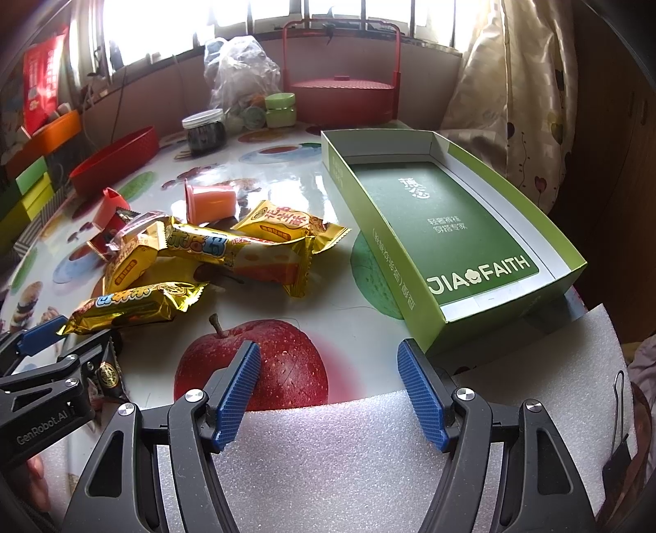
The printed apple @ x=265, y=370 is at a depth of 11.8 centimeters.
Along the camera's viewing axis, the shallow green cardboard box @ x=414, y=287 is 11.4 centimeters out.
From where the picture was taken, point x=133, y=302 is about 11.7 centimeters away.
